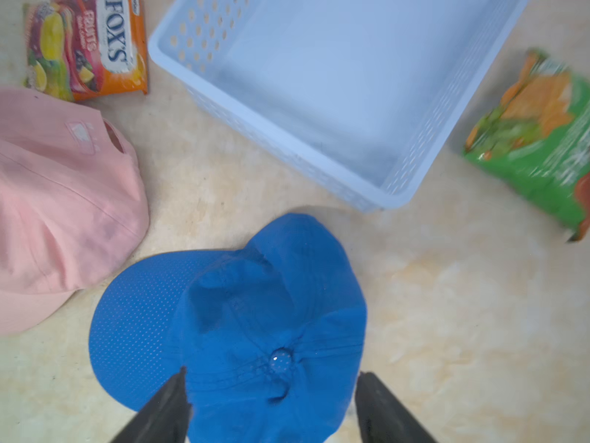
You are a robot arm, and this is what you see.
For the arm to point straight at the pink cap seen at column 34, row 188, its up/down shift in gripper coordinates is 31 millimetres up.
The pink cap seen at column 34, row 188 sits 238 millimetres from the gripper's fingertips.
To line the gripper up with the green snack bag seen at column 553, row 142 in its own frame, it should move 236 millimetres to the right and 61 millimetres up.
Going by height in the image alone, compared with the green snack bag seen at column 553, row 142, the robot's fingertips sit lower.
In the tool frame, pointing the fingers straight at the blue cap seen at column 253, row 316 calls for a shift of 15 millimetres to the left and 34 millimetres down.
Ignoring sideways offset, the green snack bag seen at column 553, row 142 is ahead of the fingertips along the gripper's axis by 161 millimetres.
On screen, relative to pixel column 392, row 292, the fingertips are lower.
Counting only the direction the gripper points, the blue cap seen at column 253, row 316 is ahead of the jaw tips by 67 millimetres.
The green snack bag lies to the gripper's right.
